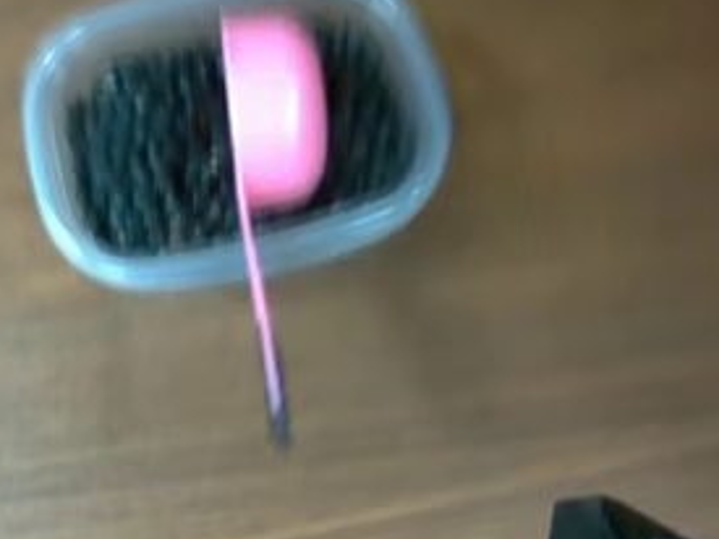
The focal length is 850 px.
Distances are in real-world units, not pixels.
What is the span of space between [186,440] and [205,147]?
0.416 ft

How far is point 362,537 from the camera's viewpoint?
0.368 m

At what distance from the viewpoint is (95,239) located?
13.10 inches

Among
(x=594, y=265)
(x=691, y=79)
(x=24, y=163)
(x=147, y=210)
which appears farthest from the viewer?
(x=691, y=79)

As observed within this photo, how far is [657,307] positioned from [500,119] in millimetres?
108

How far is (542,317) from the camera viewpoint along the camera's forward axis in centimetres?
40.0

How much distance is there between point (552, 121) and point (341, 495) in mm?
199

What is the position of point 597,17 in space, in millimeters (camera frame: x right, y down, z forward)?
(112, -123, 439)

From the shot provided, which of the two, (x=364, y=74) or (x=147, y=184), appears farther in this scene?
(x=364, y=74)

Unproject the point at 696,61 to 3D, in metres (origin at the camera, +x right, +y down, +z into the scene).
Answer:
(0.156, -0.100, 0.440)

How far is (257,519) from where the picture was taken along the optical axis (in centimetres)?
36.3

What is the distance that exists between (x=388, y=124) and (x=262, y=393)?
0.418 feet

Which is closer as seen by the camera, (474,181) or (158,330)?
(158,330)

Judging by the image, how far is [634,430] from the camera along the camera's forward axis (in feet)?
1.294

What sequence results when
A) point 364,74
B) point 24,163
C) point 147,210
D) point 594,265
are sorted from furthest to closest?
point 594,265
point 24,163
point 364,74
point 147,210

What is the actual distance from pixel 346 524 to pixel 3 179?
0.720 feet

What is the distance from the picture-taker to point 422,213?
1.324 feet

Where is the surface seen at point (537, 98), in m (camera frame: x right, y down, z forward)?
(0.081, -0.082, 0.425)

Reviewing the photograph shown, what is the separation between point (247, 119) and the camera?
0.298 m

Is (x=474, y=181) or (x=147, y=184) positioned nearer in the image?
(x=147, y=184)

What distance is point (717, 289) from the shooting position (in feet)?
1.360

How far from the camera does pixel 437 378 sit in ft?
1.271

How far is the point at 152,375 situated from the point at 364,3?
0.182 meters
